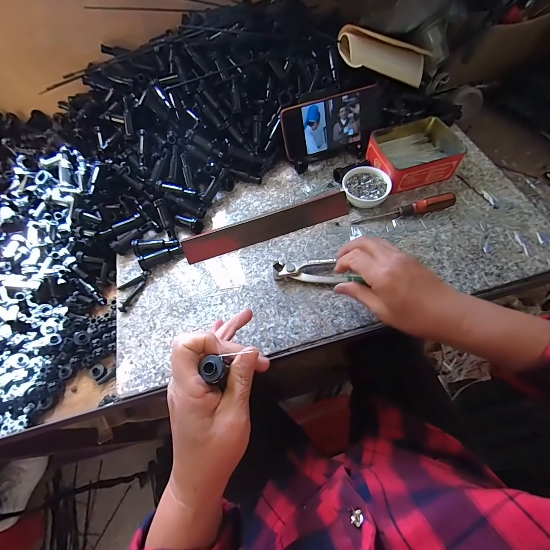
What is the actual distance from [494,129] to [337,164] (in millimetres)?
349

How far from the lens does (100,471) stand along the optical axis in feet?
3.310

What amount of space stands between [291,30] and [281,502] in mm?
760

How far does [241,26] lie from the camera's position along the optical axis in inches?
18.46

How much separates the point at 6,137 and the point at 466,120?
0.942 m

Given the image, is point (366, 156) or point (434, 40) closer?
point (366, 156)

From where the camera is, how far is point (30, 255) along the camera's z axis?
408 mm

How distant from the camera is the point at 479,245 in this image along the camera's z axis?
39.6cm

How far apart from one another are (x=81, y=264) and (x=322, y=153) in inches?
17.39

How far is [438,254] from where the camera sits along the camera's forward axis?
1.288ft

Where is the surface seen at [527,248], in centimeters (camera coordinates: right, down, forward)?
(35.8, -3.8, 38.7)

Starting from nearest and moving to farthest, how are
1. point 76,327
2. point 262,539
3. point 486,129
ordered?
point 262,539, point 76,327, point 486,129

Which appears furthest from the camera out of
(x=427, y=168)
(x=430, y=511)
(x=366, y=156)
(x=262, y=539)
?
(x=366, y=156)

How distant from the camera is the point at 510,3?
498 millimetres

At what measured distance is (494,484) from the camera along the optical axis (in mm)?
358

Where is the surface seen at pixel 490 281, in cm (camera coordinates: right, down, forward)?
(29.1, 0.9, 36.8)

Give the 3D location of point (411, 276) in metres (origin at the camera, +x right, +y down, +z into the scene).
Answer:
(0.129, 0.001, 0.257)

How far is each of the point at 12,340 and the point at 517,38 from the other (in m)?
1.058

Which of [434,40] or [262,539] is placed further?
[434,40]

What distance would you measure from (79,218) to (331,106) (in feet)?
1.424

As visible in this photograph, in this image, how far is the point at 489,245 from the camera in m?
0.395

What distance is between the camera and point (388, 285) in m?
0.260

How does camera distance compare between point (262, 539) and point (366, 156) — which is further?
point (366, 156)
